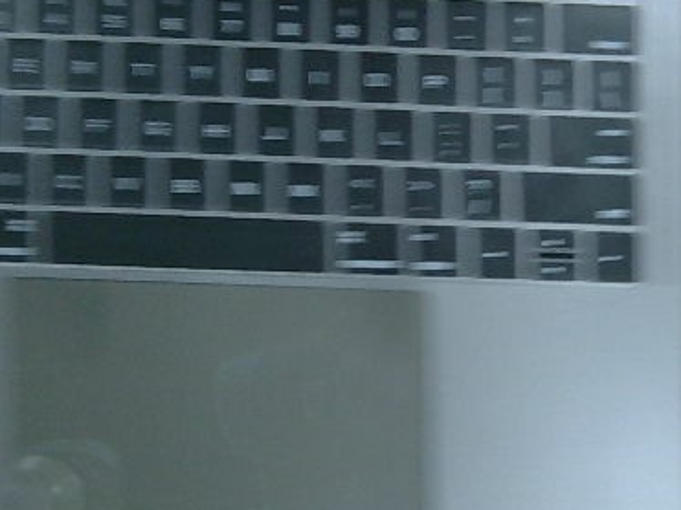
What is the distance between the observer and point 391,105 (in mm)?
275

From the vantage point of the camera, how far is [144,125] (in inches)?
11.04

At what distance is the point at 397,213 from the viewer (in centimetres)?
27.5

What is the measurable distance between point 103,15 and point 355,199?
10.1 centimetres

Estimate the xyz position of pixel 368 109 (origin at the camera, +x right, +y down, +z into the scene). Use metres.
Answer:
(0.009, -0.047, 0.276)

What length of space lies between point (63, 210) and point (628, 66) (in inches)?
7.44

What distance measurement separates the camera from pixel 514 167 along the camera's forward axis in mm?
273

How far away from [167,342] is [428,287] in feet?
0.282

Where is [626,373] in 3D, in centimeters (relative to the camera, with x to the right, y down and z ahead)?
(9.3, 3.9, 27.2)

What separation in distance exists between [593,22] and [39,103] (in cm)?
18.2

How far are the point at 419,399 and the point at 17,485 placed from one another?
13.3 centimetres

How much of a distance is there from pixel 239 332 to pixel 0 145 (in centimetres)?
9.8

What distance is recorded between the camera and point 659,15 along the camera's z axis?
0.882 ft

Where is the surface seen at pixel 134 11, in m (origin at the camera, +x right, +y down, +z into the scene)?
(-0.067, -0.079, 0.281)

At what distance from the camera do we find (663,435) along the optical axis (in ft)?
0.892

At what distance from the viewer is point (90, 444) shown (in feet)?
0.934

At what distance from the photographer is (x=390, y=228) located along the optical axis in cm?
27.5

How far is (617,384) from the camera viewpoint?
0.893 feet
